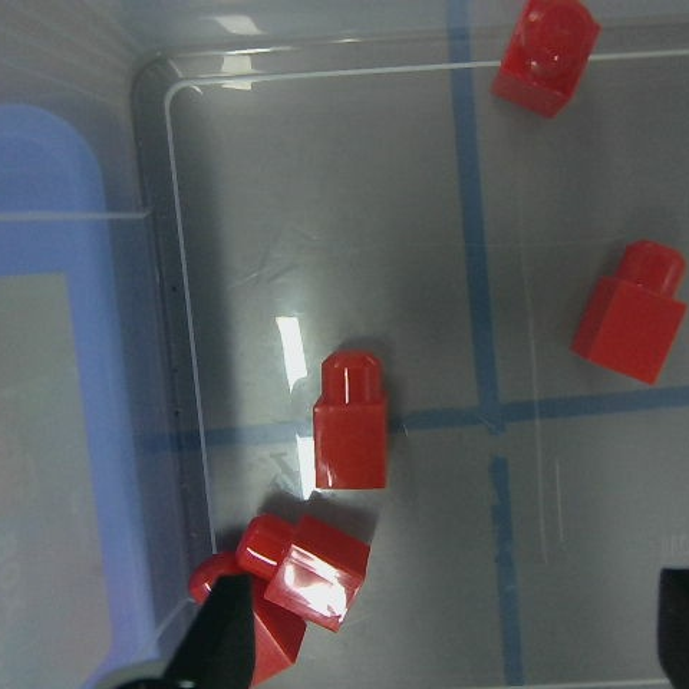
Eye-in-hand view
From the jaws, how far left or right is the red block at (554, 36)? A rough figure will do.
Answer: For the red block at (554, 36): 5 cm to the right.
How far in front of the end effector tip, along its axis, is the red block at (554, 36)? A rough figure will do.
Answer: 11 cm forward.
